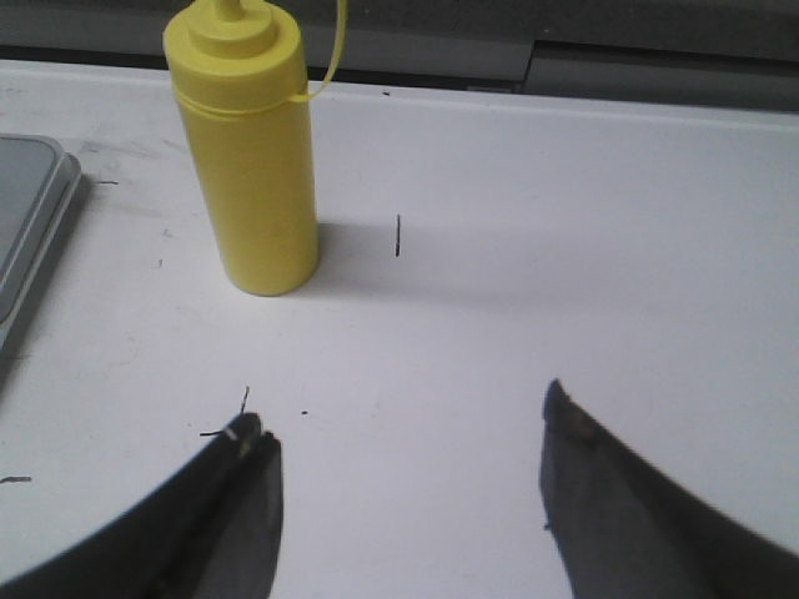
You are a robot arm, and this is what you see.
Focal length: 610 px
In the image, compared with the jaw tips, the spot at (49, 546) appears lower.
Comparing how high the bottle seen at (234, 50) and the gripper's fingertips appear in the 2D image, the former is higher.
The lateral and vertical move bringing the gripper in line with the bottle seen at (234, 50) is 73 millimeters left and 72 millimeters up.
